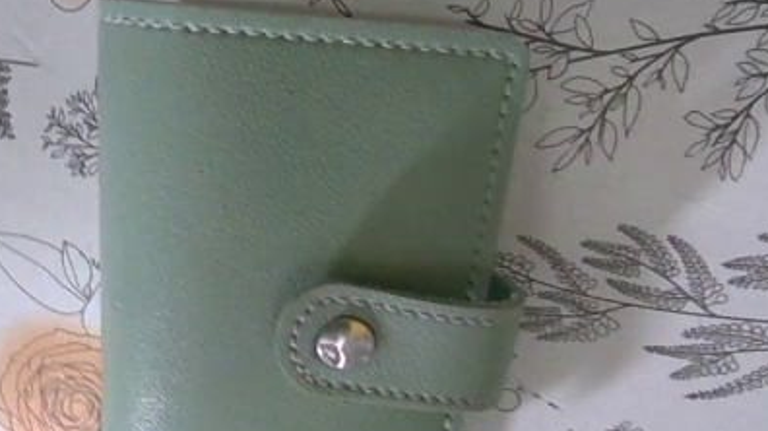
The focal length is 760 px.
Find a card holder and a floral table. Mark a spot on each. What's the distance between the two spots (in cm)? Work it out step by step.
Card holder: at (258, 187), depth ≈ 12.8 cm
Floral table: at (763, 33), depth ≈ 13.0 cm
Offset across the image ≈ 9.1 cm
Depth offset = 13.0 - 12.8 = 0.2 cm
Straight-line distance = sqrt(offset across the image^2 + depth offset^2) = sqrt(9.1^2 + 0.2^2) = 9.1 cm
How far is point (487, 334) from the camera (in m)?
0.132
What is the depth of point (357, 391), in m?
0.135
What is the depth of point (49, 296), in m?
0.166
